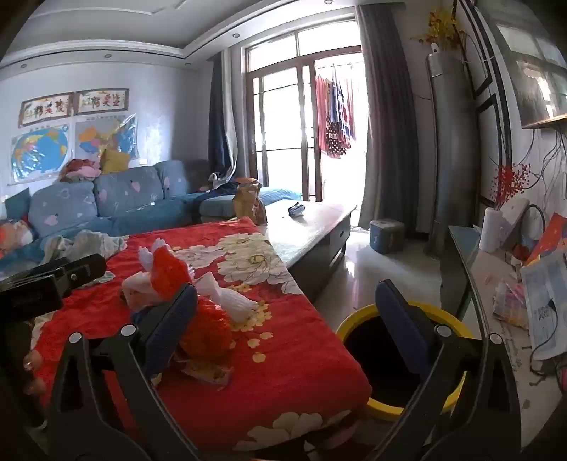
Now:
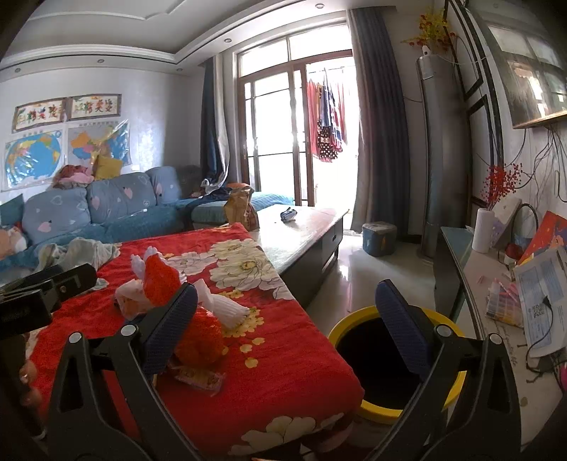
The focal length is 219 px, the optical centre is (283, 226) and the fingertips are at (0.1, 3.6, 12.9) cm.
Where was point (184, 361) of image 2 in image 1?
[191, 355]
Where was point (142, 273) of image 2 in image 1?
[150, 265]
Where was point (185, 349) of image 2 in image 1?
[192, 343]
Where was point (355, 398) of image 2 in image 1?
[363, 394]
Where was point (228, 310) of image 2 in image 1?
[236, 303]
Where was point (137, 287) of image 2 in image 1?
[144, 279]
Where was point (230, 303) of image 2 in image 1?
[238, 297]
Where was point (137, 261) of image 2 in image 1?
[145, 253]
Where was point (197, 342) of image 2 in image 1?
[205, 336]
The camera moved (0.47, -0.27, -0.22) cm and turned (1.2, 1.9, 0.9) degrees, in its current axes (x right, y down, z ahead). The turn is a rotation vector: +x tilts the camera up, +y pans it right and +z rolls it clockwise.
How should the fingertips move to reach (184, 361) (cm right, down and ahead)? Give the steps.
In image 1: (191, 355)
Lens distortion: too large to triangulate
Depth by eye ≈ 20.3 cm
Right of the camera ≈ -11.7 cm
Down from the camera ≈ 16.0 cm
From the fingertips = (right, down, depth) - fingertips = (-11.7, 16.0, 20.3) - (0.1, 3.6, 12.9) = (-11.8, 12.4, 7.4) cm
If I closed now, would that point be between the fingertips? no
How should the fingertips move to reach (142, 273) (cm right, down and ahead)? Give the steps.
In image 1: (150, 265)
Lens distortion: too large to triangulate
Depth by eye ≈ 25.0 cm
Right of the camera ≈ -19.3 cm
Down from the camera ≈ 6.5 cm
From the fingertips = (right, down, depth) - fingertips = (-19.3, 6.5, 25.0) - (0.1, 3.6, 12.9) = (-19.4, 2.9, 12.1) cm
If I closed now, would that point be between the fingertips? no
